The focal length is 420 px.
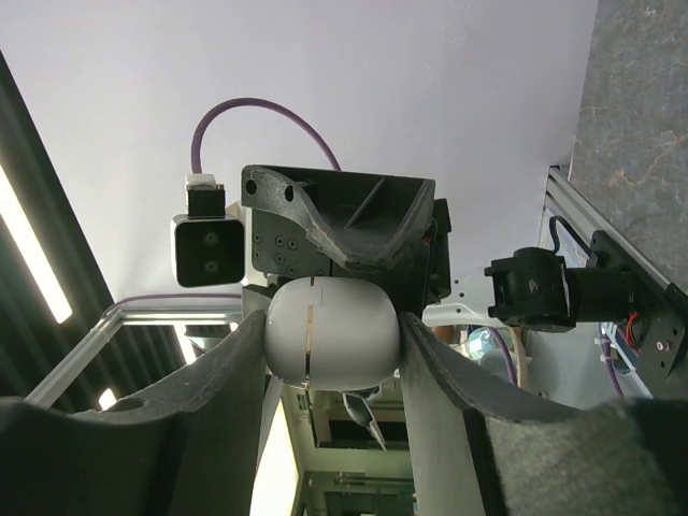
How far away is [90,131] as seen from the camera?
2.532 ft

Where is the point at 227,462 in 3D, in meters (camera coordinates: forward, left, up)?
(0.081, 0.022, -0.040)

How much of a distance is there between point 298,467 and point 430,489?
4.82 m

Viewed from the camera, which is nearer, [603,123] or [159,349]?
[603,123]

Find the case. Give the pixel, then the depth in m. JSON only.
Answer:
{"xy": [333, 333], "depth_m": 0.130}

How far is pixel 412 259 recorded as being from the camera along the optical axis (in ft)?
0.67

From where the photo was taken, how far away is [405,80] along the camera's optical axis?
673mm

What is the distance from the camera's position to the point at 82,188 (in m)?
0.83

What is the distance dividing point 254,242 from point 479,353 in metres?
0.81

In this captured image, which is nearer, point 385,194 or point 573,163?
point 385,194

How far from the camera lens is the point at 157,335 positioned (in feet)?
9.93

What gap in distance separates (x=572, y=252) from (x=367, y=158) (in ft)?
1.19

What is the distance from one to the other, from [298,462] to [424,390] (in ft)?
15.68

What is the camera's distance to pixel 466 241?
0.80m

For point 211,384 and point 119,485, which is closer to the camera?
point 119,485

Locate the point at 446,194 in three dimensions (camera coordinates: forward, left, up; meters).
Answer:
(0.761, -0.190, 0.117)

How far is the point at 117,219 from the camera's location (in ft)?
2.83

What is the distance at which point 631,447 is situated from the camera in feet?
0.11
